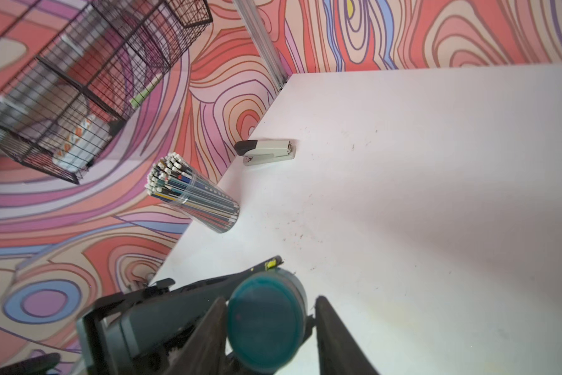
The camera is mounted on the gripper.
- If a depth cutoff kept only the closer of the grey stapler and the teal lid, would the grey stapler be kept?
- No
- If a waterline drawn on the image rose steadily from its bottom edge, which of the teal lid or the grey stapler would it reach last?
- The grey stapler
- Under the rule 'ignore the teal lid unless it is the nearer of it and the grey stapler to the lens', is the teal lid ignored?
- No
